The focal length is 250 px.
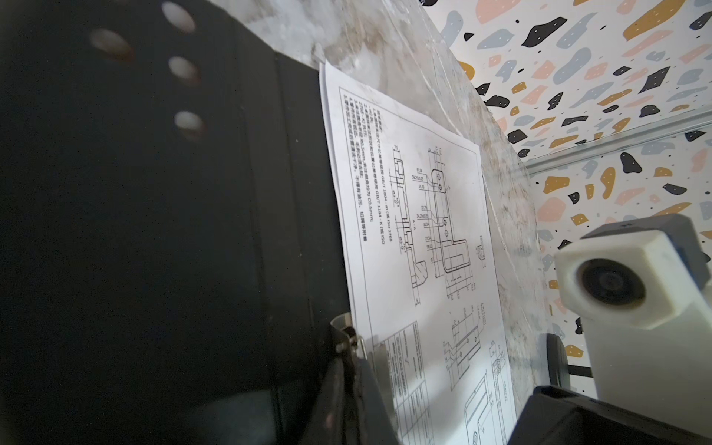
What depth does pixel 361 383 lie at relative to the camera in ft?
0.256

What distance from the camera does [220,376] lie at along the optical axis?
0.220 feet

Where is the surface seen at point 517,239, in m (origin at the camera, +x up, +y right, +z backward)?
(-0.009, 0.266, -0.397)

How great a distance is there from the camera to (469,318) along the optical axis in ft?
0.658

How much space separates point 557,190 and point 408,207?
2.198 ft

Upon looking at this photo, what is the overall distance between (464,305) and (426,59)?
0.659ft

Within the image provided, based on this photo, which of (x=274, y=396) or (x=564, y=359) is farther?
(x=564, y=359)

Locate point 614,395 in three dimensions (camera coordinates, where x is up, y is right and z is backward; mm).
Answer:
(-73, 129, -121)

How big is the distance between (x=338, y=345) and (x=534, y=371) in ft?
1.325

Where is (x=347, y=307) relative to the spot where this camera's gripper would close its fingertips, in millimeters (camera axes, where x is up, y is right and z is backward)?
(22, 0, -10)

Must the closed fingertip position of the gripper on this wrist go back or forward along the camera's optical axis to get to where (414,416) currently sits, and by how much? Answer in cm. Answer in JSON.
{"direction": "forward", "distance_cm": 3.4}

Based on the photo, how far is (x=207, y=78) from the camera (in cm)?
7.5

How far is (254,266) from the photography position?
7.8cm

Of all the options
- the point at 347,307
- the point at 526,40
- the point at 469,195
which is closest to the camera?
the point at 347,307

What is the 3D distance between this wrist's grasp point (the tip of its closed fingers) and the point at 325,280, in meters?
0.035

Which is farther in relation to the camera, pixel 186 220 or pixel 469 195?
pixel 469 195

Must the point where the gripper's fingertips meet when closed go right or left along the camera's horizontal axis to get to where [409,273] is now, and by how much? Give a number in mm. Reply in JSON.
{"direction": "right", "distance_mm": 35}

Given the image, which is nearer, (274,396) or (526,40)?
(274,396)

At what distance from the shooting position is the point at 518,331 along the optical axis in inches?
12.54

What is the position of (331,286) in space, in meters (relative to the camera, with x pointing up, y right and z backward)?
(-0.020, -0.007, -0.100)

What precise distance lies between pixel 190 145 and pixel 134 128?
0.012 metres

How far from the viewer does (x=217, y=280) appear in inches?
2.74

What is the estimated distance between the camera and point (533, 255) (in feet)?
1.614

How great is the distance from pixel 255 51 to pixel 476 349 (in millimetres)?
234

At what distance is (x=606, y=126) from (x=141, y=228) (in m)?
0.750

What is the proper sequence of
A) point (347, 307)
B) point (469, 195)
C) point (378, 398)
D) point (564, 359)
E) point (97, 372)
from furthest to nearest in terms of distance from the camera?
point (564, 359), point (469, 195), point (347, 307), point (378, 398), point (97, 372)

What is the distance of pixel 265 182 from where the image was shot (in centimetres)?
8.4
